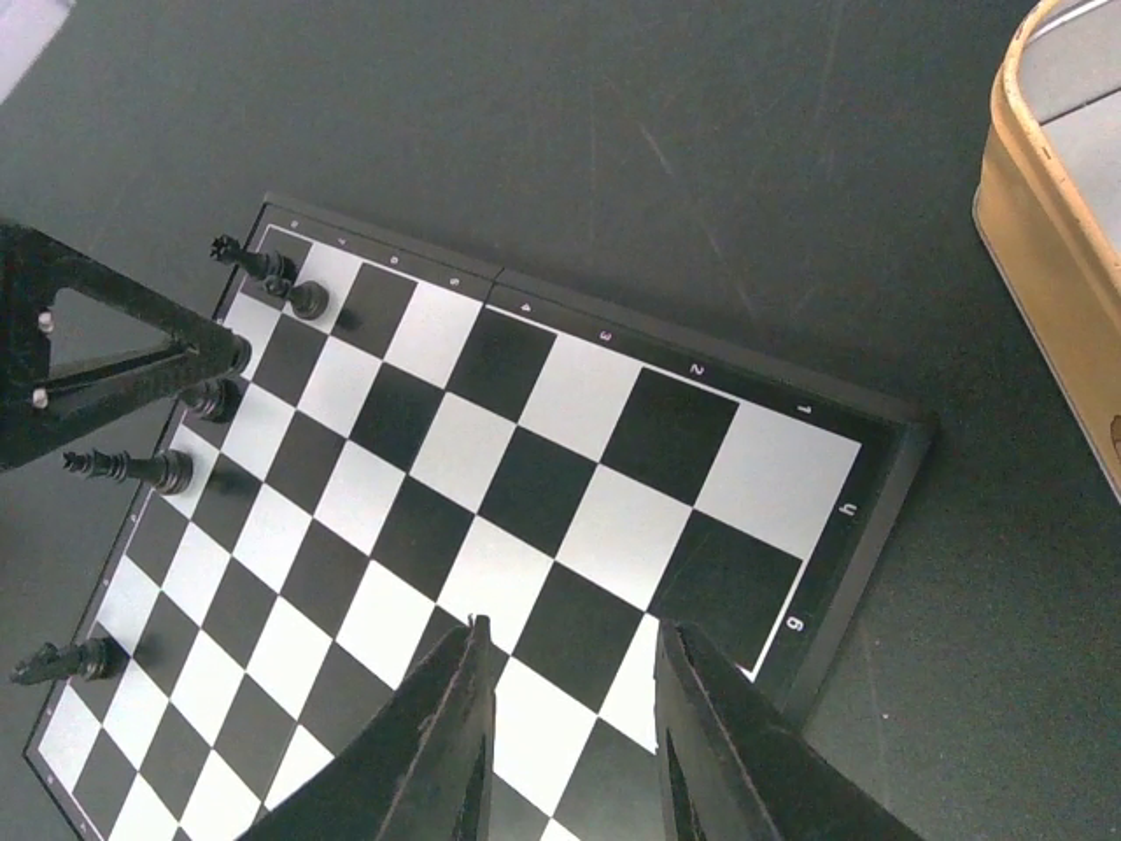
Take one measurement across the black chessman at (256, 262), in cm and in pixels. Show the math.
Physical span ≈ 4.9 cm
Opposite edges: (220, 237), (324, 308)
Apparent span = √((324 - 220)² + (308 - 237)²) = 126 px
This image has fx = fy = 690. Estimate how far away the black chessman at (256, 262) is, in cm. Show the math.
Distance = focal length · physical span / apparent span = 690 · 4.9 / 126 = 26.8 cm
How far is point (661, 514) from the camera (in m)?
0.191
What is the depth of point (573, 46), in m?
0.259
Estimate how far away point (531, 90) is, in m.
0.264
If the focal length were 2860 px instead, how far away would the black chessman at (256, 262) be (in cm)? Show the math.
Distance = focal length · physical span / apparent span = 2860 · 4.9 / 126 = 111.2 cm
